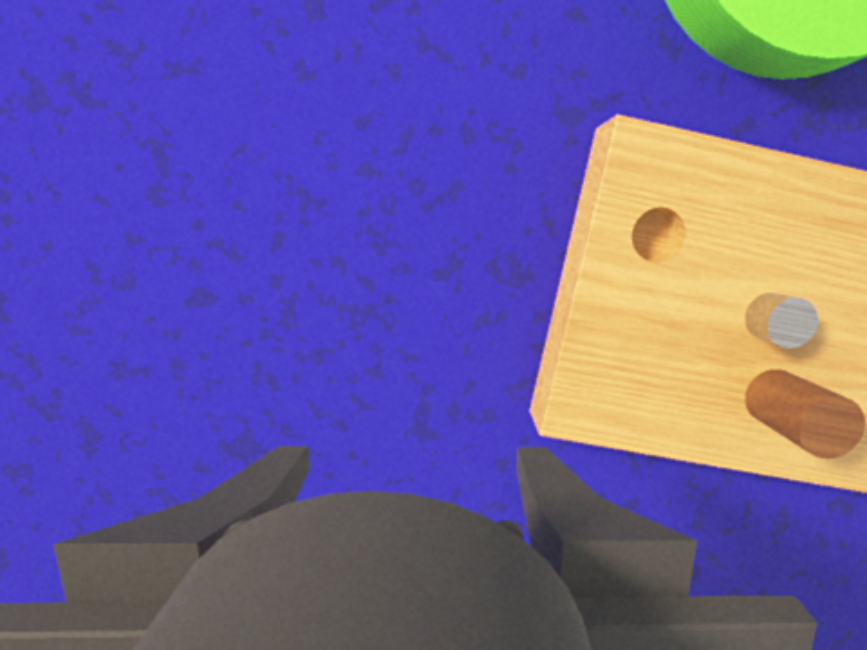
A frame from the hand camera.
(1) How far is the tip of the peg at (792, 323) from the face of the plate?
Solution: roughly 1.3 cm
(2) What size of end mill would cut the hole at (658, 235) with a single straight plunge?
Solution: roughly 1.9 cm
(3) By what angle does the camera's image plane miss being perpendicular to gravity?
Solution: roughly 12°
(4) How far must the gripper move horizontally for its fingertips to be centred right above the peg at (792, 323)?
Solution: roughly 12.5 cm
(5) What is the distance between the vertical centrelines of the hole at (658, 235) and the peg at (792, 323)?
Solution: roughly 5.1 cm
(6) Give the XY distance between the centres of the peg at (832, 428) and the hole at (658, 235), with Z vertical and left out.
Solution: roughly 7.5 cm
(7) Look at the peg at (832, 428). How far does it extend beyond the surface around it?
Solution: roughly 3.0 cm
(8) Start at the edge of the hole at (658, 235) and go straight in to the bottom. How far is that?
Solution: roughly 1.3 cm
